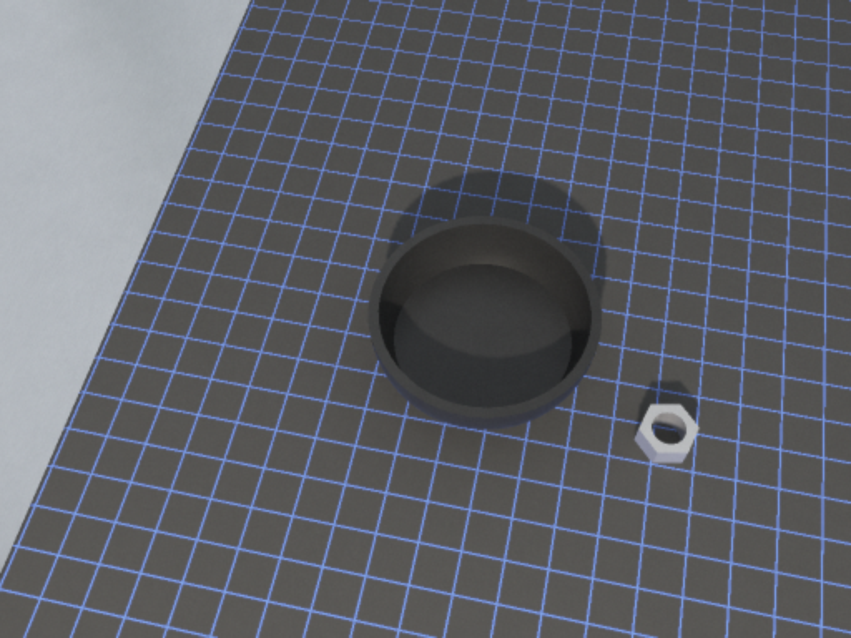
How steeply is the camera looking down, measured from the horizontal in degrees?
approximately 60°
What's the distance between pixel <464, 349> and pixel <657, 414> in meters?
approximately 0.077 m
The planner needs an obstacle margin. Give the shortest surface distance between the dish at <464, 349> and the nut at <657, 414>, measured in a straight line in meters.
approximately 0.027 m
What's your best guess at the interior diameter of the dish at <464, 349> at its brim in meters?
approximately 0.080 m
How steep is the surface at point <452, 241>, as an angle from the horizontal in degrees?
approximately 82°
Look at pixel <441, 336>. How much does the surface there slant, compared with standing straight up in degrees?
approximately 90°
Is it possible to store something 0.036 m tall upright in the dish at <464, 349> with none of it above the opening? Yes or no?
no
